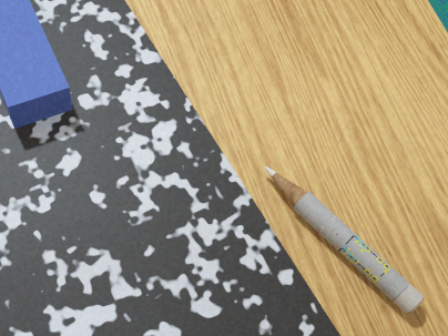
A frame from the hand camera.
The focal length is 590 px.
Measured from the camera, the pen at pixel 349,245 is 264 millimetres away.
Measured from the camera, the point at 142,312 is 242 millimetres away.
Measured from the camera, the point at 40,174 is 263 millimetres away.
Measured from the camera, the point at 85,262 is 248 millimetres away.
